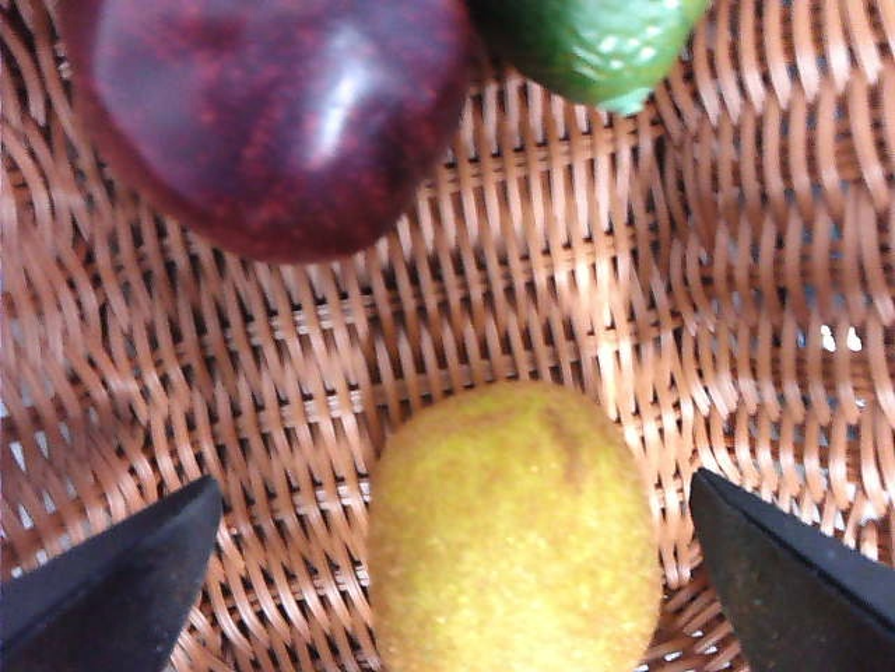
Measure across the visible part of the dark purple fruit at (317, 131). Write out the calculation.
Actual size ≈ 5.2 cm
Edges: (91, 131), (453, 131)
Apparent size = 453 - 91 = 362 px
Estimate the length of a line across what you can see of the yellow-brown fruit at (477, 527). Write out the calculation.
Actual size ≈ 5.5 cm
Edges: (369, 527), (655, 527)
Apparent size = 655 - 369 = 286 px
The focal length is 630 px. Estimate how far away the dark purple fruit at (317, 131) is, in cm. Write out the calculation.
Distance = focal length · actual size / apparent size = 630 · 5.2 / 362 = 9.0 cm
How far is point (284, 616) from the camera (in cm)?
15.9
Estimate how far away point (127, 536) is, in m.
0.097
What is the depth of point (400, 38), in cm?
8.6
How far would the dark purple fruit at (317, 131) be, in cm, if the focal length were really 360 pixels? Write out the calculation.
Distance = focal length · actual size / apparent size = 360 · 5.2 / 362 = 5.2 cm
